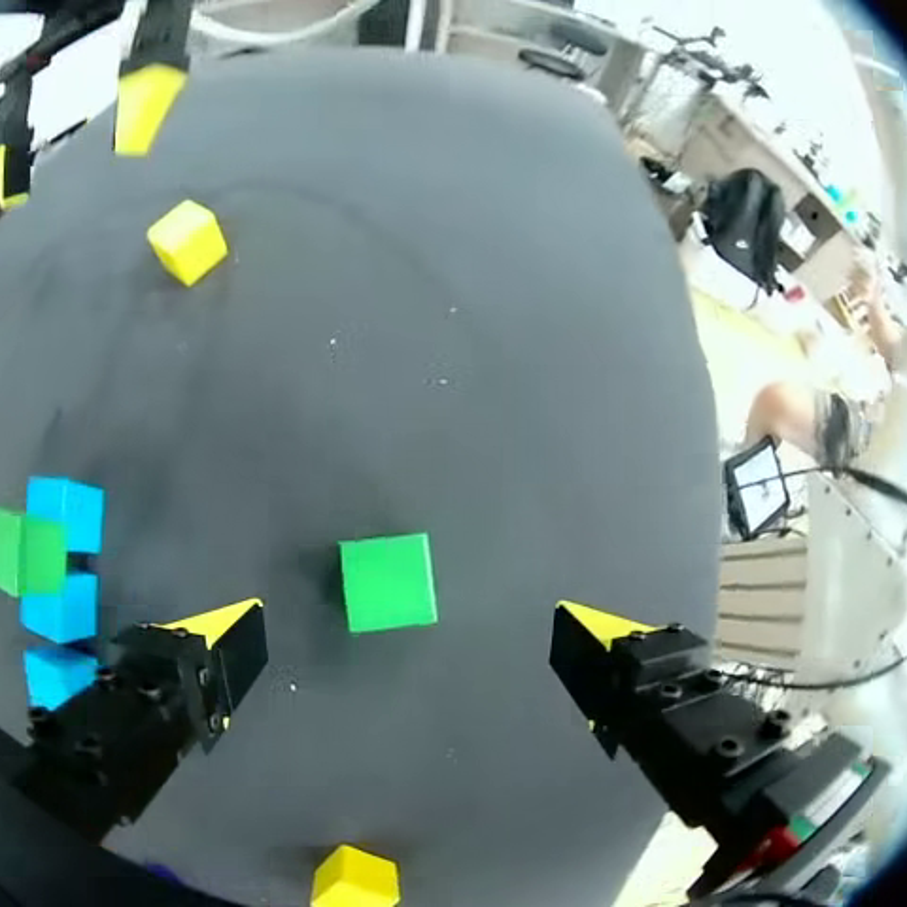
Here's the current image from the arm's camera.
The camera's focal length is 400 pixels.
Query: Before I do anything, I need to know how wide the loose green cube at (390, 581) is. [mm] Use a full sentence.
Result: Edge to edge, the loose green cube at (390, 581) spans 30 mm.
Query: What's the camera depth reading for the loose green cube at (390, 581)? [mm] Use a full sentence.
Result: The loose green cube at (390, 581) is at a depth of 126 mm.
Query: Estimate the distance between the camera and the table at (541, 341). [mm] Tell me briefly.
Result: The table at (541, 341) is at a depth of 188 mm.
